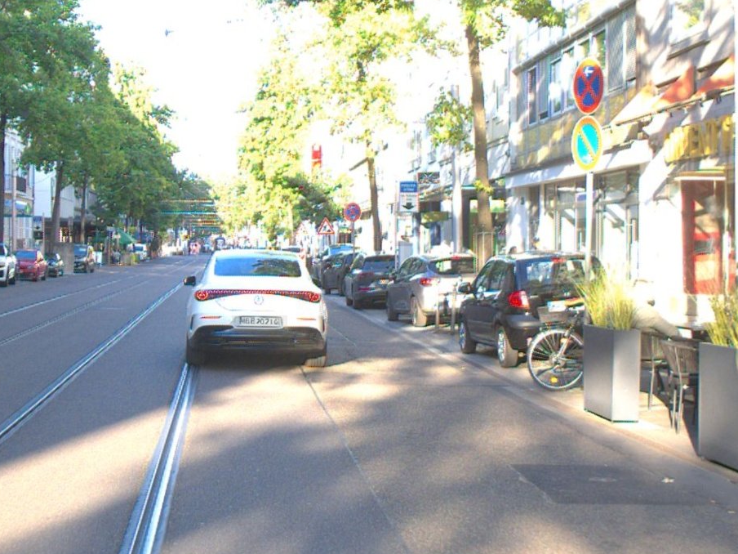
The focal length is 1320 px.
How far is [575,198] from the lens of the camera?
3337 centimetres

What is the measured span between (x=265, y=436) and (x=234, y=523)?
341cm

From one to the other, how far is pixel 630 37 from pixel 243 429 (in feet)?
65.1

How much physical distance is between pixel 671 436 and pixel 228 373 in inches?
244

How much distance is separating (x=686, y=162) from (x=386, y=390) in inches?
492

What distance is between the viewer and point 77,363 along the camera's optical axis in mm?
16958

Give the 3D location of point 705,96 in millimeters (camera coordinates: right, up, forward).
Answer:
(4974, 2556, 20008)

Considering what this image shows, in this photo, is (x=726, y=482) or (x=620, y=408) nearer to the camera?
(x=726, y=482)

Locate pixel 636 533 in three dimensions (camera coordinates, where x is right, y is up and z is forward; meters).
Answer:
(1.47, -1.34, 7.47)

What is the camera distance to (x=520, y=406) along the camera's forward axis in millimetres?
13547

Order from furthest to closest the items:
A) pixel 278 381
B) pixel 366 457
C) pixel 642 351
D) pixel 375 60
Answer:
pixel 375 60, pixel 278 381, pixel 642 351, pixel 366 457

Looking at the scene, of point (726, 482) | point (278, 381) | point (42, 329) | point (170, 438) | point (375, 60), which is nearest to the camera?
point (726, 482)

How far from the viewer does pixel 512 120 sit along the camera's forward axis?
129 ft

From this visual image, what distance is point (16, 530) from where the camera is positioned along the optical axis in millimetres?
6920

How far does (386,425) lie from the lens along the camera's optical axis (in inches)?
455

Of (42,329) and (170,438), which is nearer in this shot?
(170,438)

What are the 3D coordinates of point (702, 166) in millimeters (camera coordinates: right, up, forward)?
(6038, 1922, 24566)

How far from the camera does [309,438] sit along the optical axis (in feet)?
34.7

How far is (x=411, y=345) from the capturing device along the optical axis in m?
22.1

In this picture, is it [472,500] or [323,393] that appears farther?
[323,393]

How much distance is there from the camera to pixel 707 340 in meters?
10.0

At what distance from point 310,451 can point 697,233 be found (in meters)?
18.2

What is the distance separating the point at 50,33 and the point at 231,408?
28.9 meters
